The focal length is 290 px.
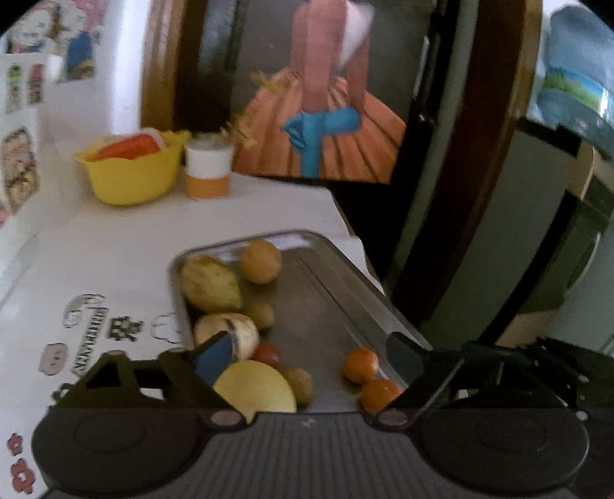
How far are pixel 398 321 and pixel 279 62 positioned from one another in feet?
2.459

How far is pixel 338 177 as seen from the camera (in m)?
0.939

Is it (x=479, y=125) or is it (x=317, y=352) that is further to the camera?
(x=479, y=125)

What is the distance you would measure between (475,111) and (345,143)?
1.494ft

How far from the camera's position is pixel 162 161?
1.245ft

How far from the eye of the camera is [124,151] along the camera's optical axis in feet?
1.207

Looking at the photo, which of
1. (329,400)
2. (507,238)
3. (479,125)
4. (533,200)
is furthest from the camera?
(479,125)

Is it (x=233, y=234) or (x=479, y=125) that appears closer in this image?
(x=233, y=234)

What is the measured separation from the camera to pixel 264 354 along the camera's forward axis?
0.723 ft

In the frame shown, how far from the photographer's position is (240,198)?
1.610 ft

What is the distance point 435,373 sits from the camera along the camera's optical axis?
8.1 cm

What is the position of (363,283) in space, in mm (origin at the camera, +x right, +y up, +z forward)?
(60, -19, 313)

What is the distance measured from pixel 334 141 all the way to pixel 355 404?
0.824 metres

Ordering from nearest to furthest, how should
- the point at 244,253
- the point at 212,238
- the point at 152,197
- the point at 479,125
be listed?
the point at 244,253
the point at 212,238
the point at 152,197
the point at 479,125

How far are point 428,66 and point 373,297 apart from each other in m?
0.935

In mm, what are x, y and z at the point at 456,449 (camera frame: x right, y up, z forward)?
(29, -36, 42)

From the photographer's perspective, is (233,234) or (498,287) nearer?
(233,234)

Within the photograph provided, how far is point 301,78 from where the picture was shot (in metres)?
0.694

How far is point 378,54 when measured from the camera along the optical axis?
69.4 cm

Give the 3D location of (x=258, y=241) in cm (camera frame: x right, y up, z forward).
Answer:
(-5.6, 2.8, 30.8)

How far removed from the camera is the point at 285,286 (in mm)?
316

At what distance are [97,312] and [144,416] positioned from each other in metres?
0.254

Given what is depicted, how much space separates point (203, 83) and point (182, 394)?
0.809 m
